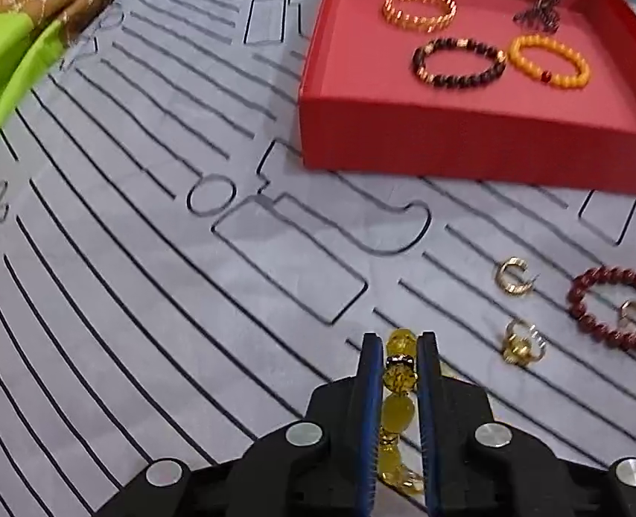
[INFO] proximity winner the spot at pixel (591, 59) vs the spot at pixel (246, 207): The spot at pixel (246, 207)
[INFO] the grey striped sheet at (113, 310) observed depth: 197 mm
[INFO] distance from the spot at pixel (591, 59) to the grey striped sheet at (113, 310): 376 mm
